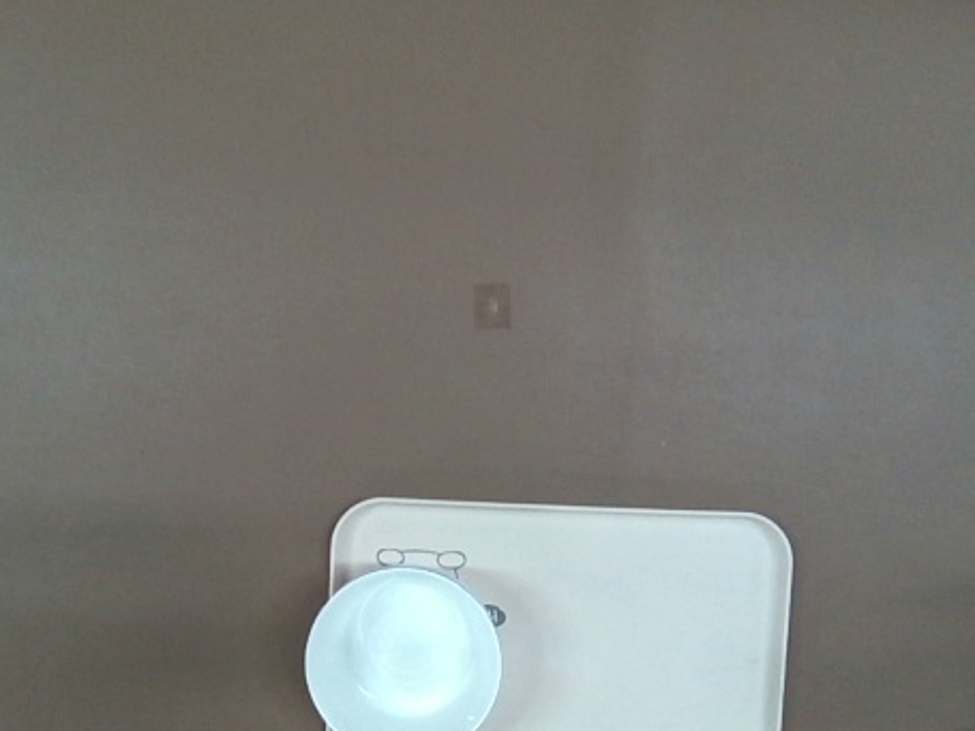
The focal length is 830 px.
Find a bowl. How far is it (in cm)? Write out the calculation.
Pixel: (406, 667)
Edge pixels: (305, 663), (500, 663)
Size in the image = 500 − 305 = 195 px
True size ≈ 12.2 cm
Distance from the camera = focal length × true size ÷ size in the image = 830 × 12.2 ÷ 195 = 51.9 cm
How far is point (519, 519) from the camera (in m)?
0.556
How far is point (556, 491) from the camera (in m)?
0.556
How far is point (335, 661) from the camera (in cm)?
53.0
